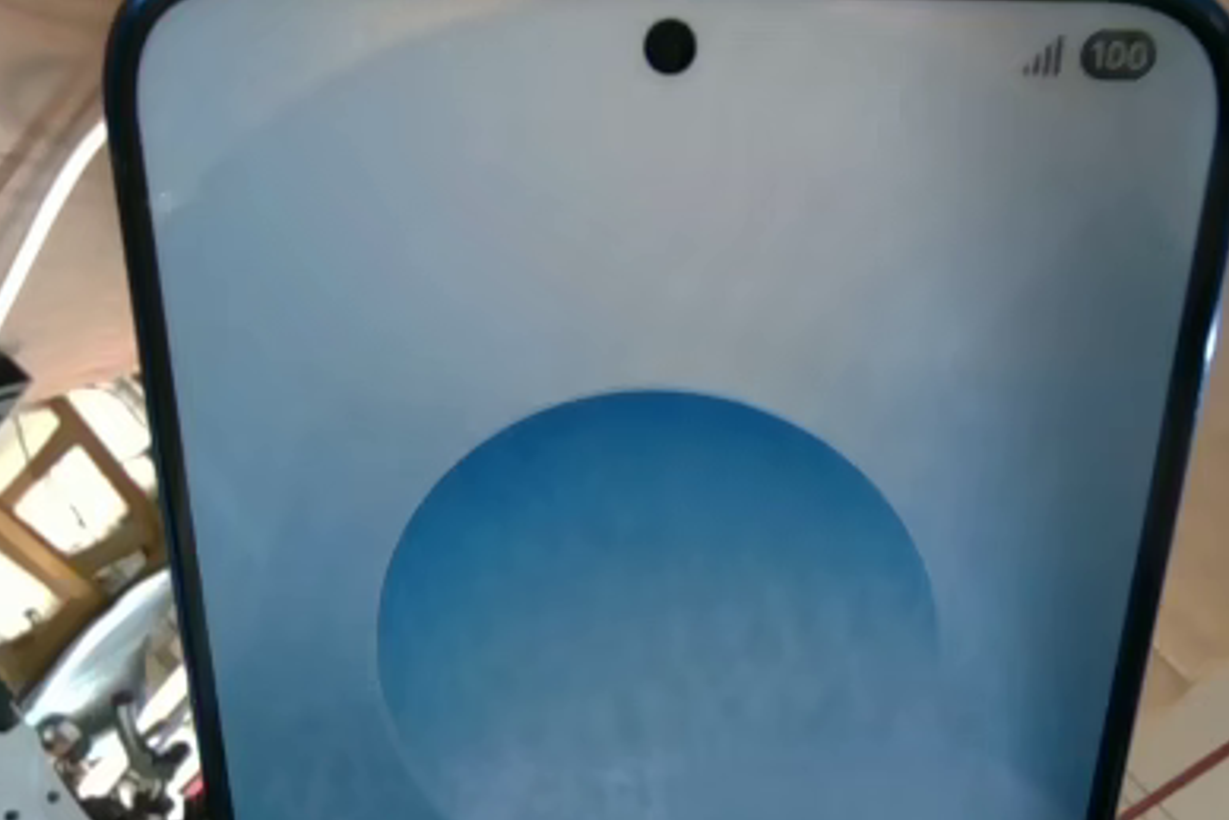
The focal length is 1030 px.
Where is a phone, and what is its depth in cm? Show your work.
Pixel: (676, 264)
Edge pixels: (169, 519), (1170, 519)
Apparent span = 1170 − 169 = 1001 px
Physical span ≈ 7.6 cm
Distance = focal length × physical span ÷ apparent span = 1030 × 7.6 ÷ 1001 = 7.8 cm
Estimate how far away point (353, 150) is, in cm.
7.1
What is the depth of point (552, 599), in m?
0.080
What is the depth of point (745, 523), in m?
0.078
